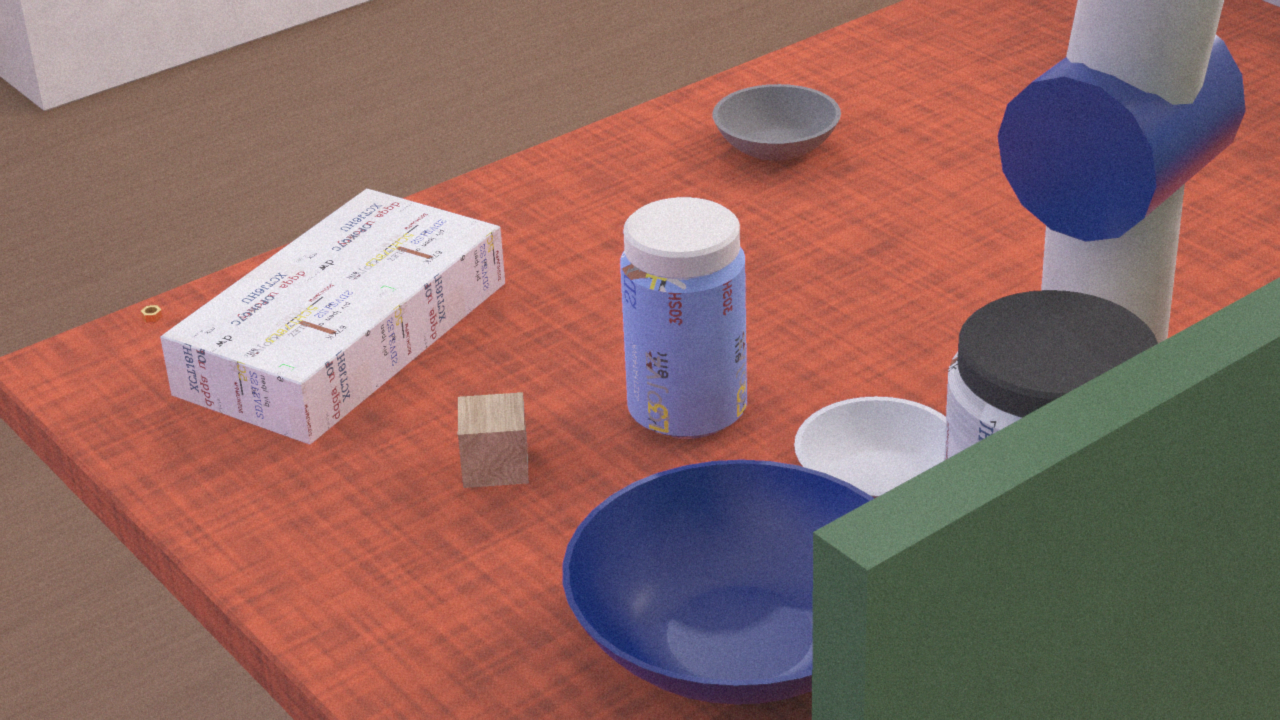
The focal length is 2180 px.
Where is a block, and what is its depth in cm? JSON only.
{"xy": [492, 440], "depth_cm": 104.6}
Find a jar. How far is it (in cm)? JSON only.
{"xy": [684, 317], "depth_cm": 104.0}
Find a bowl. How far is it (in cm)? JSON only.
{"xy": [707, 576], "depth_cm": 99.0}
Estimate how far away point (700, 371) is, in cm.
105.8
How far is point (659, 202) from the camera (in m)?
1.06
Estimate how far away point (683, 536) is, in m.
0.99
